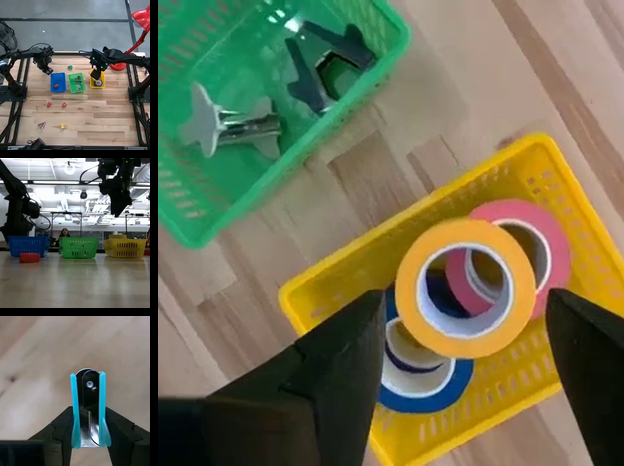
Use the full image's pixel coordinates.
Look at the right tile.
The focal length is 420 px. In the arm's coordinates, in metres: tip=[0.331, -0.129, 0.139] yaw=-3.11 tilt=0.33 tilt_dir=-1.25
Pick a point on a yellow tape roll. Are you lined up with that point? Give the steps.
Yellow tape roll: at (463, 288)
Where the gripper would land: (473, 262)
Gap right in the picture ≈ -0.004 m
Gap up in the picture ≈ -0.012 m
Picture right, in the arm's axes = (cos(yaw), sin(yaw)) = (cos(-3.11), sin(-3.11)) = (-1.000, -0.032)
Picture up, in the arm's axes = (-sin(yaw), cos(yaw)) = (0.032, -1.000)
Move = gap right × picture right + gap up × picture up = -0.004 × (-1.000, -0.032) + (-0.012) × (0.032, -1.000) = (0.004, 0.012) m
Goal = tip + move = (0.331, -0.129) + (0.004, 0.012) = (0.335, -0.117) m
Length of the move = √(0.004² + 0.012²) = 0.013 m
Lined up (within 0.02 m)? 0.013 < 0.02, so yes
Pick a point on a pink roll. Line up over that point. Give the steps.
Pink roll: at (541, 246)
Where the gripper would land: (473, 262)
Gap right in the picture ≈ 0.032 m
Gap up in the picture ≈ 0.009 m
Picture right, in the arm's axes = (cos(yaw), sin(yaw)) = (cos(-3.11), sin(-3.11)) = (-1.000, -0.032)
Picture up, in the arm's axes = (-sin(yaw), cos(yaw)) = (0.032, -1.000)
Move = gap right × picture right + gap up × picture up = 0.032 × (-1.000, -0.032) + 0.009 × (0.032, -1.000) = (-0.032, -0.010) m
Goal = tip + move = (0.331, -0.129) + (-0.032, -0.010) = (0.299, -0.139) m
Length of the move = √((-0.032)² + (-0.010)²) = 0.034 m
Lined up before the move (within 0.02 m)? 0.034 ≥ 0.02, so no
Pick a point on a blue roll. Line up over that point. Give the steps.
Blue roll: at (422, 369)
Where the gripper would land: (473, 262)
Gap right in the picture ≈ -0.028 m
Gap up in the picture ≈ -0.062 m
Picture right, in the arm's axes = (cos(yaw), sin(yaw)) = (cos(-3.11), sin(-3.11)) = (-1.000, -0.032)
Picture up, in the arm's axes = (-sin(yaw), cos(yaw)) = (0.032, -1.000)
Move = gap right × picture right + gap up × picture up = -0.028 × (-1.000, -0.032) + (-0.062) × (0.032, -1.000) = (0.026, 0.063) m
Goal = tip + move = (0.331, -0.129) + (0.026, 0.063) = (0.357, -0.066) m
Length of the move = √(0.026² + 0.063²) = 0.068 m
Lined up before the move (within 0.02 m)? 0.068 ≥ 0.02, so no
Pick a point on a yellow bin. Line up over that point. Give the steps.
Yellow bin: at (600, 277)
Where the gripper would land: (473, 262)
Gap right in the picture ≈ 0.066 m
Gap up in the picture ≈ -0.009 m
Picture right, in the arm's axes = (cos(yaw), sin(yaw)) = (cos(-3.11), sin(-3.11)) = (-1.000, -0.032)
Picture up, in the arm's axes = (-sin(yaw), cos(yaw)) = (0.032, -1.000)
Move = gap right × picture right + gap up × picture up = 0.066 × (-1.000, -0.032) + (-0.009) × (0.032, -1.000) = (-0.066, 0.007) m
Goal = tip + move = (0.331, -0.129) + (-0.066, 0.007) = (0.265, -0.122) m
Length of the move = √((-0.066)² + 0.007²) = 0.066 m
Lined up before the move (within 0.02 m)? 0.066 ≥ 0.02, so no
